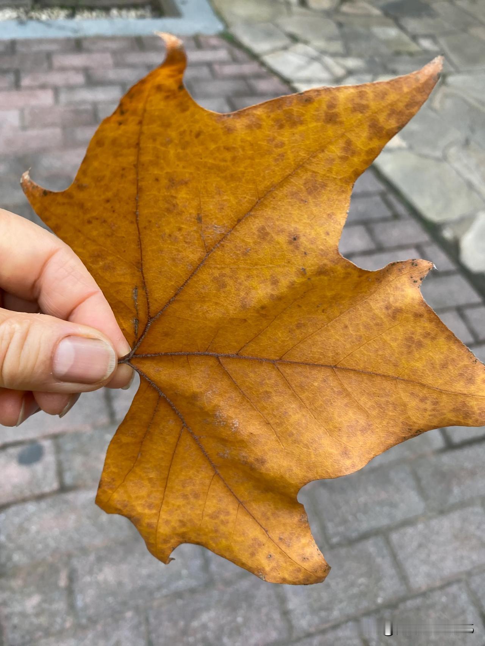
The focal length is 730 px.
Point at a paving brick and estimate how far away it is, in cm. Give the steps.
Location: (131, 577)
Endpoints: (74, 587), (202, 564)
Span in the image = √((202 − 74)² + (587 − 564)²) = 130 px
Actual span ≈ 19.0 cm
Depth = focal length × actual span / span in the image = 730 × 19.0 / 130 = 106.7 cm
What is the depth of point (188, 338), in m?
0.587
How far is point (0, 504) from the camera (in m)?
1.089
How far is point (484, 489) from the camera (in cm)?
120.7
